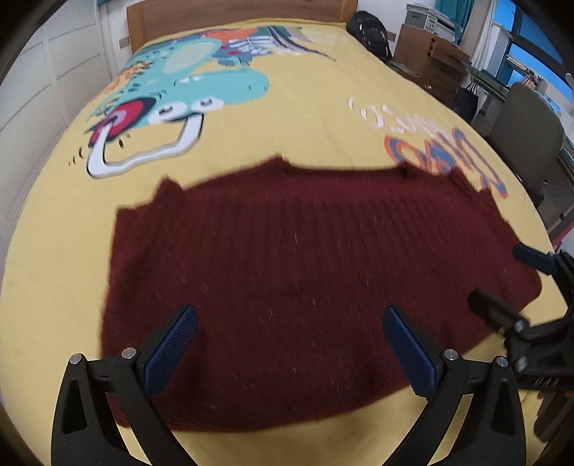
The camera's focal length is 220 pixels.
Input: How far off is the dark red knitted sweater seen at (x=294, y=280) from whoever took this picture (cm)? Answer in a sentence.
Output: The range from the camera to the dark red knitted sweater seen at (x=294, y=280) is 16.5 centimeters.
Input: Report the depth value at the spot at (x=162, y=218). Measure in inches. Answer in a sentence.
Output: In this image, the depth of the spot at (x=162, y=218) is roughly 7.2 inches.
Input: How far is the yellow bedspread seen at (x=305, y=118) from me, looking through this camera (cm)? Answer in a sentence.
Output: The estimated depth of the yellow bedspread seen at (x=305, y=118) from the camera is 33.1 centimeters.
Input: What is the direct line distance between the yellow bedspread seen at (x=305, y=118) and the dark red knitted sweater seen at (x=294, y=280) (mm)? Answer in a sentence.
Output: As the crow flies, the yellow bedspread seen at (x=305, y=118) to the dark red knitted sweater seen at (x=294, y=280) is 290 millimeters.
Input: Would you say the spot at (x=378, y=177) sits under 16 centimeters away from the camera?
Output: No.
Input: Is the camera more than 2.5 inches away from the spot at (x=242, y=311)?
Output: Yes.
